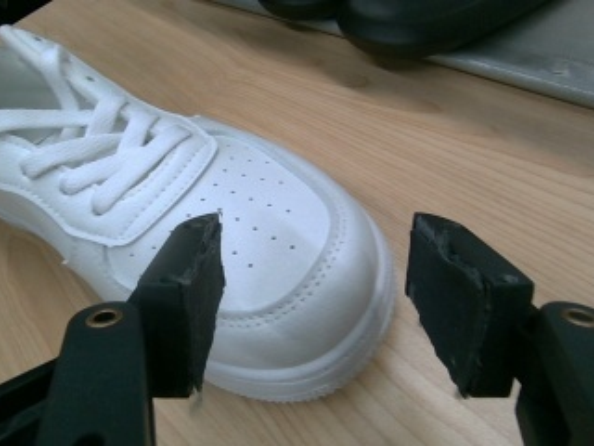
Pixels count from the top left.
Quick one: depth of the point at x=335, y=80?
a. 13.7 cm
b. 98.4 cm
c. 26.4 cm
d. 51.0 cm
c.
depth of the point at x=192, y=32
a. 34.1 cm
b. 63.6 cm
a.
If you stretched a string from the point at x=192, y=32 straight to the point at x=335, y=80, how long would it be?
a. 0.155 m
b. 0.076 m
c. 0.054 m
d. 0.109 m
a.
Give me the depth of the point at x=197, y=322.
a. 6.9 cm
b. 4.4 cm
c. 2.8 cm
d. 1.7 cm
a.
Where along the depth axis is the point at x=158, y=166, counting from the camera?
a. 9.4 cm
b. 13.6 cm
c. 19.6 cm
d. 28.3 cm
b.
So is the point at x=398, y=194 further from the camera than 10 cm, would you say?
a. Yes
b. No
a.
